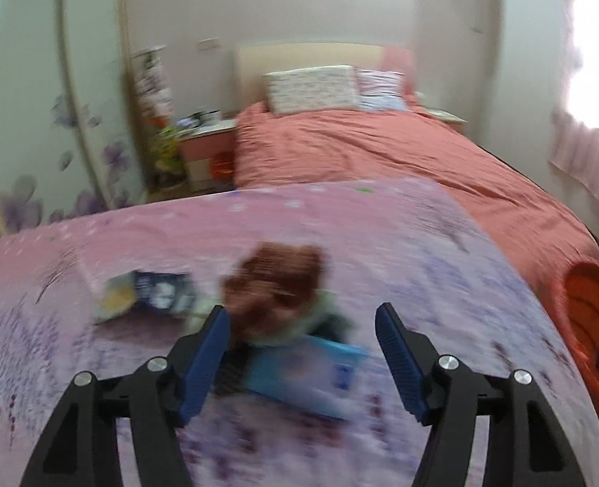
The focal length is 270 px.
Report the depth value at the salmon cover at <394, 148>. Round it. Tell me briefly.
The salmon cover at <394, 148> sits about 126cm away.
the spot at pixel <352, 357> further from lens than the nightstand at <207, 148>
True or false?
False.
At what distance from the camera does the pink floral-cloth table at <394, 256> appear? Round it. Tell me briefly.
I'd estimate 28cm.
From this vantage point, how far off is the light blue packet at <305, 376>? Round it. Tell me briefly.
I'd say 16cm.
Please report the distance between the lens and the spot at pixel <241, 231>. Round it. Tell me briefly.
32cm, roughly.
